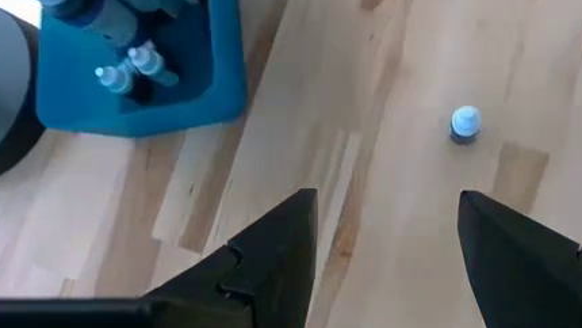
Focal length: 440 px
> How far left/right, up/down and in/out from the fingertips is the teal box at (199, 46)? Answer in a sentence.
The move is 13.5 centimetres left, 0.4 centimetres up and 25.5 centimetres forward.
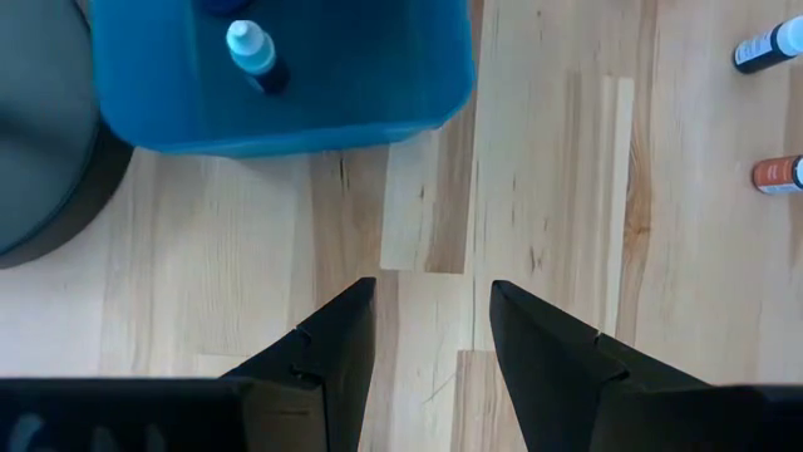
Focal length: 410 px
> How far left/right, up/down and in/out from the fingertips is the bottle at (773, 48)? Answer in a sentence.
The move is 17.9 centimetres right, 7.2 centimetres up and 13.1 centimetres forward.
